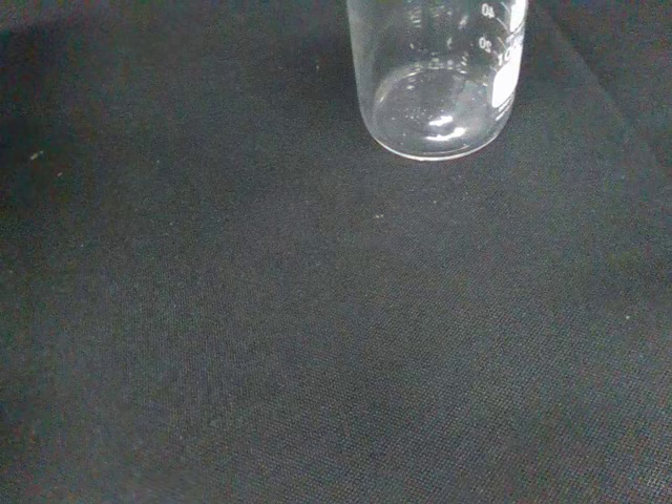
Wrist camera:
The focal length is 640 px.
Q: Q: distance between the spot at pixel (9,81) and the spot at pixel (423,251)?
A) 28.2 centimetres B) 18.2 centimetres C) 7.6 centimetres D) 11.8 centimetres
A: B
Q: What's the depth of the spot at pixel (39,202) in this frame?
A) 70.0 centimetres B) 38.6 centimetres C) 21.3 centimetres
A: C
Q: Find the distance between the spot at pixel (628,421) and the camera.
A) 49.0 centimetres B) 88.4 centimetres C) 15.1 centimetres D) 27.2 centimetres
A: C
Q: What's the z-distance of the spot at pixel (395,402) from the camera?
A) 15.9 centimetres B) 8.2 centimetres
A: A
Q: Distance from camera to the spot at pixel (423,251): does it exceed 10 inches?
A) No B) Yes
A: A
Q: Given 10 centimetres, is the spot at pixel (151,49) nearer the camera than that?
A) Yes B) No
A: B
